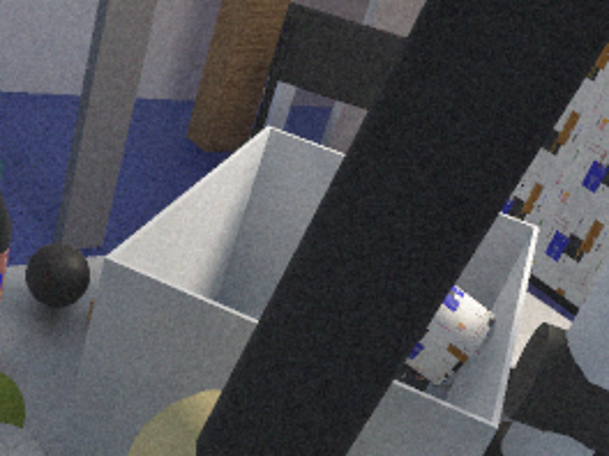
[request] how far away is the ball at (58, 275) from the camera in this shot
[reply] Approximately 940 millimeters.
[request] Looking at this photo, what's the depth of point (104, 72)?
[reply] Looks like 2505 millimeters.
[request] distance from camera to point (132, 42)?
[reply] About 2519 millimeters.
[request] the depth at point (483, 97)?
[reply] About 412 millimeters.
[request] Which one is more in the foreground, point (515, 252) or point (340, 31)?
[reply] Point (515, 252) is nearer the lens.
[request] Can you tell how far point (245, 259) is from the camera?
[reply] Approximately 1089 millimeters.
